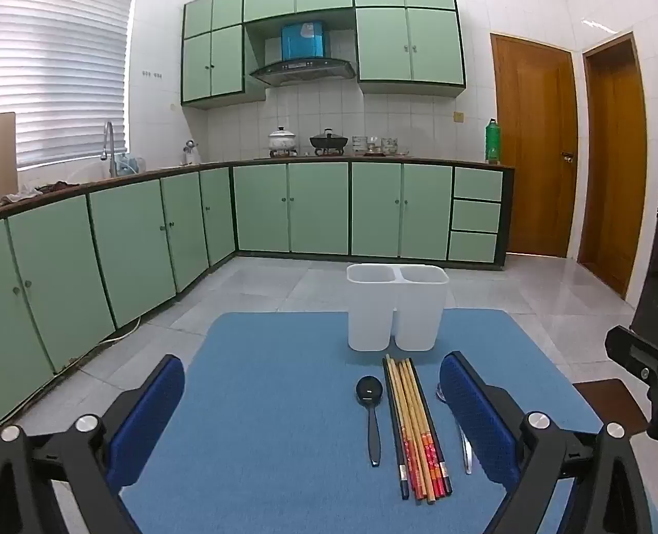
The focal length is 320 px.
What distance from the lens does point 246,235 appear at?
2.465m

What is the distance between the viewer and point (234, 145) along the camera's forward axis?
8.995ft

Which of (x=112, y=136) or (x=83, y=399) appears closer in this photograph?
(x=83, y=399)

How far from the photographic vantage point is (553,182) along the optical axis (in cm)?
224.1

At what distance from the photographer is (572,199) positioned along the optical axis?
2.239m

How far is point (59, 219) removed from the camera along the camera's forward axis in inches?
36.19

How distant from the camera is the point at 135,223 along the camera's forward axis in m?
1.360

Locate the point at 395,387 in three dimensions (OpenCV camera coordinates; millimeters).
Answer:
(91, 163, 399)

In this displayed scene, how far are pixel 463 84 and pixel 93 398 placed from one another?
2.752 meters

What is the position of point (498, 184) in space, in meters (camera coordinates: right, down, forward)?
(1.184, -0.569, 1.927)

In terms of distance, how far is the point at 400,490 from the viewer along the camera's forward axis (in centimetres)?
25.2

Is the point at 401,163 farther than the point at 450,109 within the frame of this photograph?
No

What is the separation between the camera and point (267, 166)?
223.5 cm

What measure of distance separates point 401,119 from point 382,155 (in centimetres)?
52.6

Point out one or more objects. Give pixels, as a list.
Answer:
- cabinets (28, 289)
- blinds (38, 63)

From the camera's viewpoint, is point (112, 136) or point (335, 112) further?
point (335, 112)

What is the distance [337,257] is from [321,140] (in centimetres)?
90.3

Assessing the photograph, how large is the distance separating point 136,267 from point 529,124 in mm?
3067
